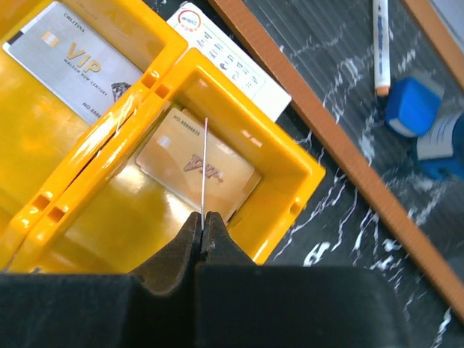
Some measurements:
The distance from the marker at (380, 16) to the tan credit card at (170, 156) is 23.4 centimeters.
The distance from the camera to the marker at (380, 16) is 29.9 centimeters.
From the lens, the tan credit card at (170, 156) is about 25.8 centimeters away.
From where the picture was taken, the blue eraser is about 29.4 centimeters away.
